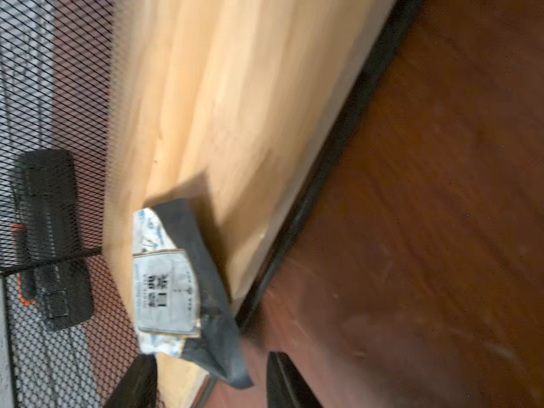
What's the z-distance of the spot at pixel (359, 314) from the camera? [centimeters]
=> ~9.2 cm
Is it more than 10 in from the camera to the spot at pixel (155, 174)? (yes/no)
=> no
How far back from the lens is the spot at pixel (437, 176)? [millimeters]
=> ~74 mm
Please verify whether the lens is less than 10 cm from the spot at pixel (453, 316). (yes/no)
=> yes
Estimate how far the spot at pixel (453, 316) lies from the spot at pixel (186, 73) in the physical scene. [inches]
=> ~4.4 in
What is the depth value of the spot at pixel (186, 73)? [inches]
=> ~4.5 in
